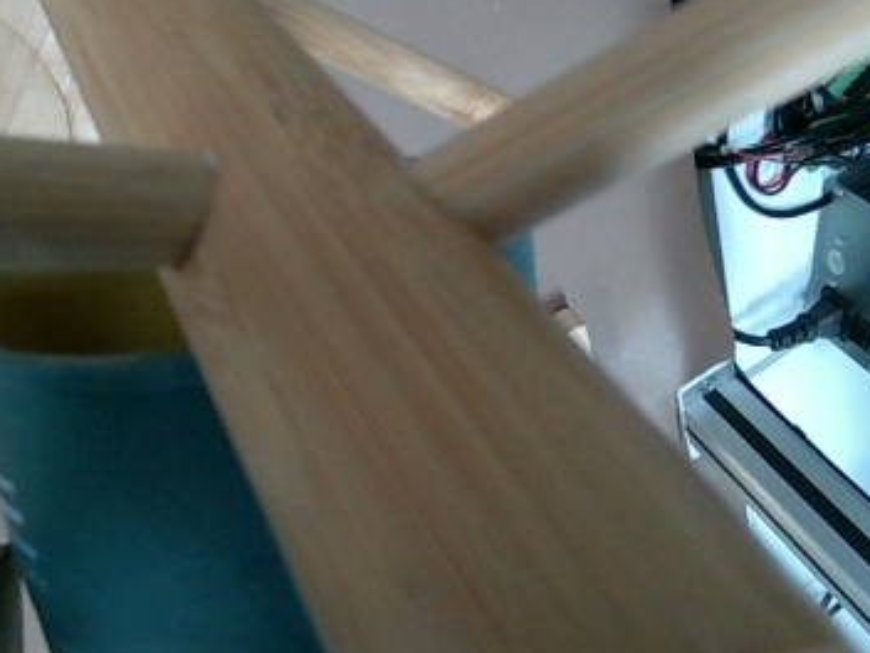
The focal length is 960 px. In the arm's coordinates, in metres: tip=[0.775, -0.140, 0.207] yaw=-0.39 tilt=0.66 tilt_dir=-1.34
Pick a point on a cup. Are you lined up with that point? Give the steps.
Cup: at (127, 503)
Going straight down, the gripper lands at: (70, 120)
Offset right in the image ≈ -0.025 m, after correcting for the viewing angle (in raw pixels, the point is right of the landing spot)
Offset up in the image ≈ 0.068 m, after correcting for the viewing angle (in raw pixels, the point is below the landing spot)
Image right, in the arm's axes = (cos(yaw), sin(yaw)) = (cos(-0.39), sin(-0.39)) = (0.925, -0.380)
Image up, in the arm's axes = (-sin(yaw), cos(yaw)) = (0.380, 0.925)
Move = offset right · image right + offset up · image up = -0.025 · (0.925, -0.380) + 0.068 · (0.380, 0.925) = (0.003, 0.072) m
New position = tip + move = (0.775, -0.140) + (0.003, 0.072) = (0.778, -0.068) m
Distance to move = √(0.003² + 0.072²) = 0.072 m
Lined up (within 0.02 m)? 0.072 ≥ 0.02, so no
